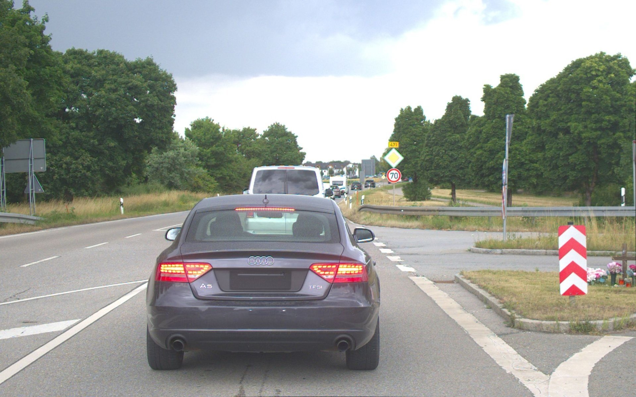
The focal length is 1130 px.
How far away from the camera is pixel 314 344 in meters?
8.00

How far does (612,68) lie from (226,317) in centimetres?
5941

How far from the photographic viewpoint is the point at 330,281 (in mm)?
8107

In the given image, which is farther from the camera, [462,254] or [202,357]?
[462,254]

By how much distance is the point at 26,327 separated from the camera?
1182 centimetres

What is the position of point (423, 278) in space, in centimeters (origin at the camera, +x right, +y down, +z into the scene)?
(172, 134, 1814)

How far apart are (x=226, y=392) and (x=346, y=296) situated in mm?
1131

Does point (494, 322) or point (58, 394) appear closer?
point (58, 394)

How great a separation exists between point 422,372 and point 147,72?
65.2 m

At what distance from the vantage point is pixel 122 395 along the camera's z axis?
8110 mm

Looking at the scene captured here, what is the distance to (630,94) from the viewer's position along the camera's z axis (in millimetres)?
63711

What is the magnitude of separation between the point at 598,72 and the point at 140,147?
28320mm

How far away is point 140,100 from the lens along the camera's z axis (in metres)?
70.6

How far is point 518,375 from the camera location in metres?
8.99

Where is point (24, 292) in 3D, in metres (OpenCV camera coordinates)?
(-4.01, 1.35, 15.60)

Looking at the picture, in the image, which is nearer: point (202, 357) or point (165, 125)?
point (202, 357)

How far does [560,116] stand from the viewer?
6583cm

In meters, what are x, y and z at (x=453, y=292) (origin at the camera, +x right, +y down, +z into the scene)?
(1.91, 1.36, 15.77)

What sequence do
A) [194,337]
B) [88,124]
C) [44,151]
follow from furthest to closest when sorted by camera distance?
1. [88,124]
2. [44,151]
3. [194,337]

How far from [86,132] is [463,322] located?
194 feet

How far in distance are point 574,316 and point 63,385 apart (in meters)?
5.63

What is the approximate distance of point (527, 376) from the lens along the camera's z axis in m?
8.97

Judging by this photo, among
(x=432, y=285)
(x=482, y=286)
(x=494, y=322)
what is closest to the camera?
(x=494, y=322)
